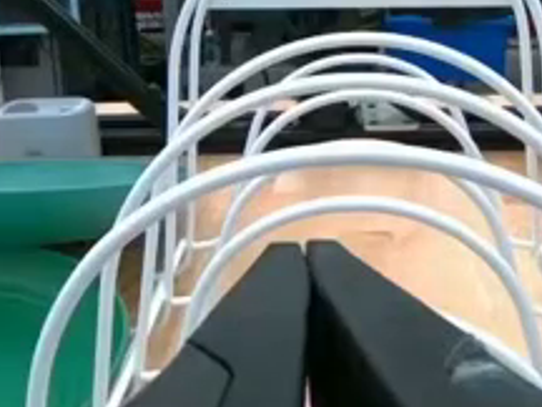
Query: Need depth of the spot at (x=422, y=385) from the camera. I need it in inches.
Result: 3 in
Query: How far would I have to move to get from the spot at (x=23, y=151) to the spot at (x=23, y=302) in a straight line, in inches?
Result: 9 in
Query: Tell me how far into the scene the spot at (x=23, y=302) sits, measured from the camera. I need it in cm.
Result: 51 cm
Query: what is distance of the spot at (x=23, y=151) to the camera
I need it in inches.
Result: 28 in
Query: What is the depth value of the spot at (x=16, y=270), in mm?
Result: 522 mm
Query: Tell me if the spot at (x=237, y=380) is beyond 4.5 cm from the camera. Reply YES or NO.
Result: YES
